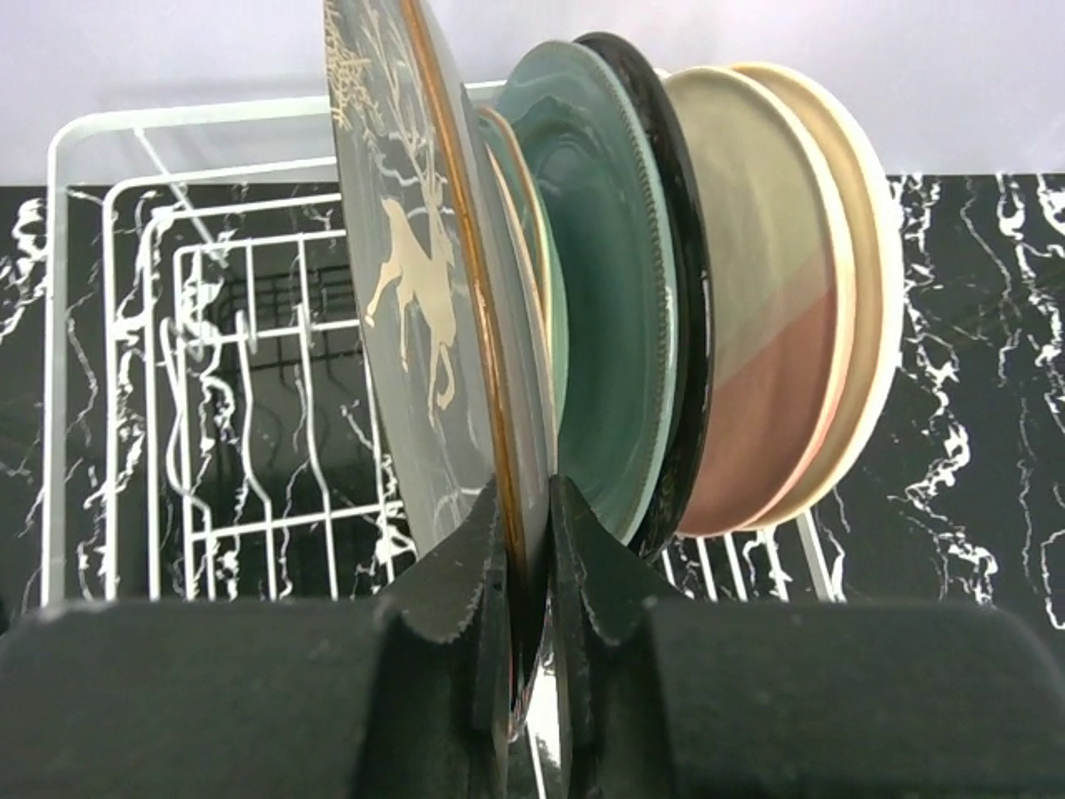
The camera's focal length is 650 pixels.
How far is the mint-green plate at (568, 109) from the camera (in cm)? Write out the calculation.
Actual span ≈ 17.4 cm
Opposite edges: (561, 41), (643, 515)
Span in the image = √((643 − 561)² + (515 − 41)²) = 481 px
Distance from the camera = focal length × actual span / span in the image = 650 × 17.4 / 481 = 23.5 cm
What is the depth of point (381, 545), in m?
0.370
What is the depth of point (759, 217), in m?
0.249
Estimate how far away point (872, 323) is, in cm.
21.8
